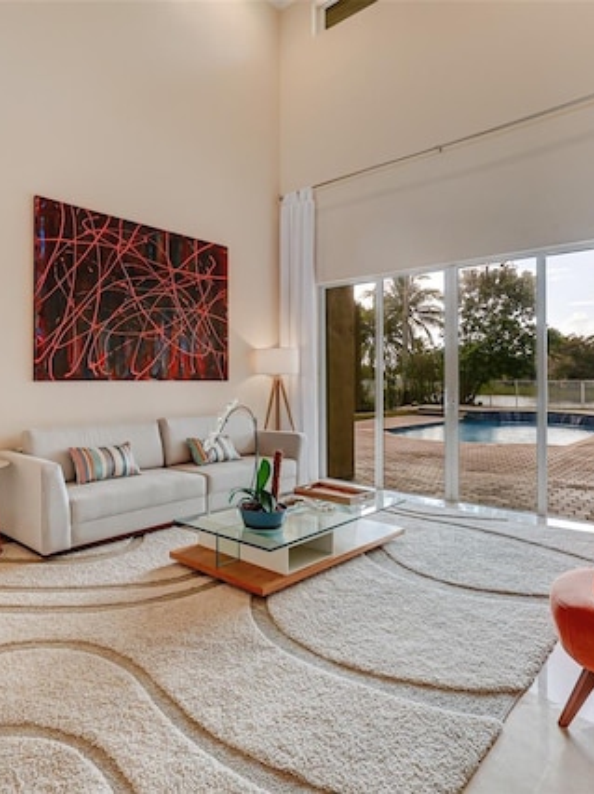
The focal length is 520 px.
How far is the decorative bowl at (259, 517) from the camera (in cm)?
308.8
